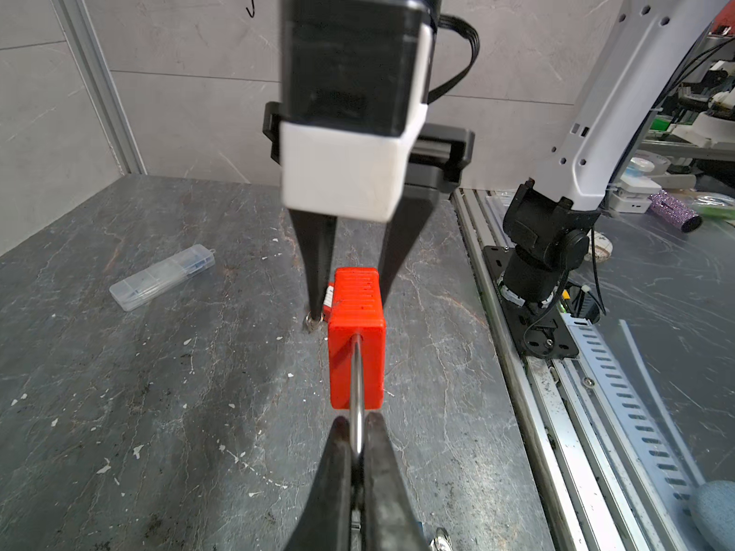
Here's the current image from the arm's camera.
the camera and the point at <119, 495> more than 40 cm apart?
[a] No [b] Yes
a

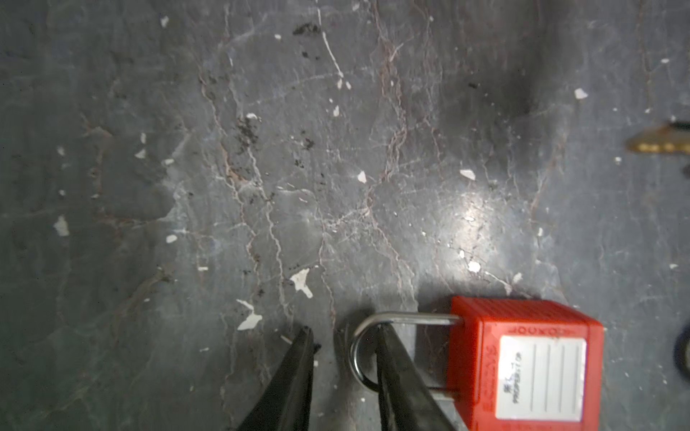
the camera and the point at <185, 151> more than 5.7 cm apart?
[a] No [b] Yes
b

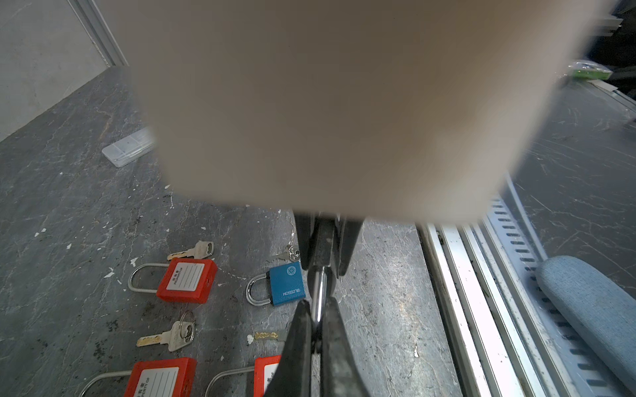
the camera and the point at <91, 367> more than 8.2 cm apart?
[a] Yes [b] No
a

